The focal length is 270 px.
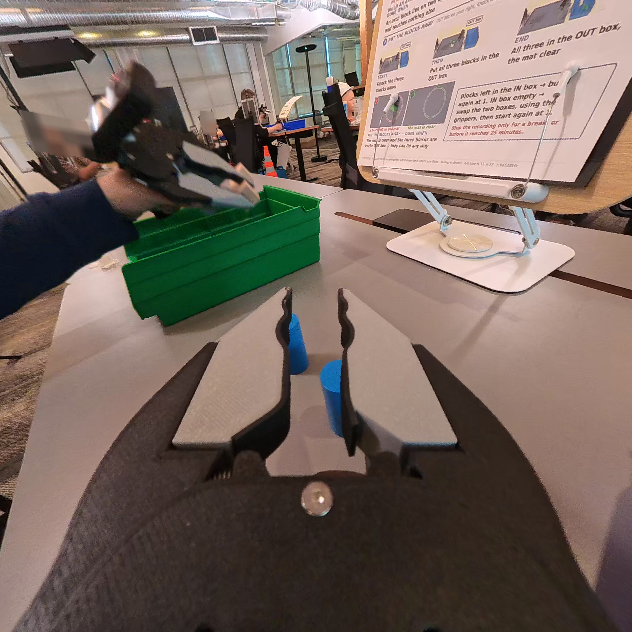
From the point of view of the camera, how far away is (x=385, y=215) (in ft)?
1.98

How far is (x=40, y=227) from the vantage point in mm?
304

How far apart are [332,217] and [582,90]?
1.546 ft

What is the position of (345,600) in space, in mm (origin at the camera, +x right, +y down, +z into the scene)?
(4, 41, 39)

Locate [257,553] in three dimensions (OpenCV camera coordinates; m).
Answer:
(-0.010, 0.038, 0.043)

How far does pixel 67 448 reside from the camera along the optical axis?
24.3cm

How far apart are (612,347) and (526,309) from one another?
0.07m

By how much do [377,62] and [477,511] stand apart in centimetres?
49.3

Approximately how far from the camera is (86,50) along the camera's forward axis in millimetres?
1155

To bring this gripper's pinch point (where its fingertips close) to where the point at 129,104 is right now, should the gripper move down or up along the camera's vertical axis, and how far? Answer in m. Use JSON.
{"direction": "up", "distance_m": 0.180}

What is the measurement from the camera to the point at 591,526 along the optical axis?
0.15 meters

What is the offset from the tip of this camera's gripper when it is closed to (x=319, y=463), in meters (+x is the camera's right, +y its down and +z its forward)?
(0.003, 0.126, 0.049)

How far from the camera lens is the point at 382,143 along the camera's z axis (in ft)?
1.22

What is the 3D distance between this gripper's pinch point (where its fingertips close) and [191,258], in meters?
0.25

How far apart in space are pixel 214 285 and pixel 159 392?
32.6 cm

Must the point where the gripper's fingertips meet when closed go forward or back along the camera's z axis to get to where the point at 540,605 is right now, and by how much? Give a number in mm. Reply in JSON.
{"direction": "back", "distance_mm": 114}

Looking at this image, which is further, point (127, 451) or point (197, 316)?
point (197, 316)

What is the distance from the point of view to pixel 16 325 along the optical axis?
2054 mm

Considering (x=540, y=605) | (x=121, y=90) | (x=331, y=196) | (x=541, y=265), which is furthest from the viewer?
(x=331, y=196)

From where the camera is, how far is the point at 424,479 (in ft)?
0.19

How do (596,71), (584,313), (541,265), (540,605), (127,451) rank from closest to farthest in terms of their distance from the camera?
(540,605), (127,451), (596,71), (584,313), (541,265)

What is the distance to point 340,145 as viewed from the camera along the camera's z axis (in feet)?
5.60

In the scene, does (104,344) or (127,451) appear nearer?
(127,451)

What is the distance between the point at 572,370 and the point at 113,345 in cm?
51.3

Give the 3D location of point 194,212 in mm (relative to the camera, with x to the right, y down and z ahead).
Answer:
(-226, -193, 492)

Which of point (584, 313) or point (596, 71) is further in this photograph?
point (584, 313)

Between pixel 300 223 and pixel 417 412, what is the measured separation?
0.37 m
